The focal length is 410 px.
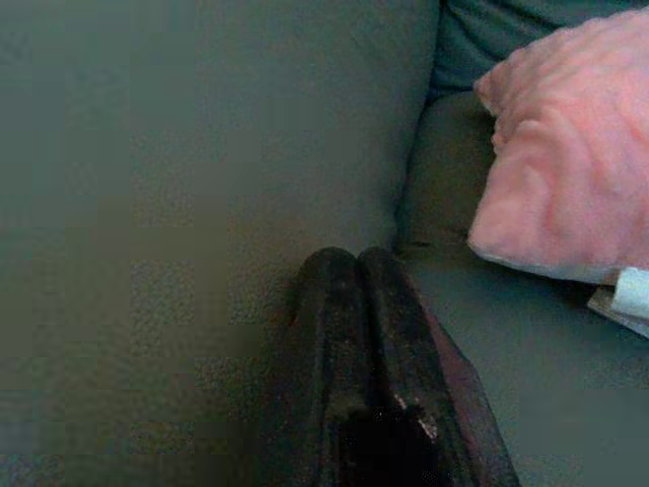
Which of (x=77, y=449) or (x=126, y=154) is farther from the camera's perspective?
(x=126, y=154)

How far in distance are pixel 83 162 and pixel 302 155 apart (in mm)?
60

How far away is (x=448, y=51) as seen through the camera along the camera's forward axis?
0.375 meters

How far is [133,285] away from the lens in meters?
0.078

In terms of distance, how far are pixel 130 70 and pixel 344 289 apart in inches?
2.97

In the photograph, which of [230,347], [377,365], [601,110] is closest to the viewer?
[377,365]

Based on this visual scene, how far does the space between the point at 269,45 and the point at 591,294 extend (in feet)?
0.493

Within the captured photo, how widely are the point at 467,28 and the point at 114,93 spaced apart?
0.366 meters

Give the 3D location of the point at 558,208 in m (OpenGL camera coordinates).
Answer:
(0.073, 0.011, -0.130)

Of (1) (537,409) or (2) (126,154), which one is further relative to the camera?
(1) (537,409)

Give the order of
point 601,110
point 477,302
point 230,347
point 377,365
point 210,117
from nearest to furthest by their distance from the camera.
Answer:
point 377,365 → point 230,347 → point 210,117 → point 601,110 → point 477,302

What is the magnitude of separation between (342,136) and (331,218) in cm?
4.9

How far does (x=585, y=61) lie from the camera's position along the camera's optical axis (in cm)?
16.6

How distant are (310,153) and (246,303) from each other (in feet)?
0.196

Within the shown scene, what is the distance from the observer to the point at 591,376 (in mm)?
154

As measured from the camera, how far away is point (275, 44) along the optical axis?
136 mm

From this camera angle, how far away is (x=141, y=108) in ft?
0.318

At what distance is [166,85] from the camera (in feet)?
0.342

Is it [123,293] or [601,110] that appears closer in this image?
[123,293]

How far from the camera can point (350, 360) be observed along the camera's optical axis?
0.061 m

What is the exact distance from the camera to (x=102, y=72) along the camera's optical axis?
9.5cm

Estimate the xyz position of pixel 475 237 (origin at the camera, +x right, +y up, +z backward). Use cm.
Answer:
(5.1, 0.2, -14.2)

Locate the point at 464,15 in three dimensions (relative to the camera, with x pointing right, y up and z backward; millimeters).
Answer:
(124, 205, -372)
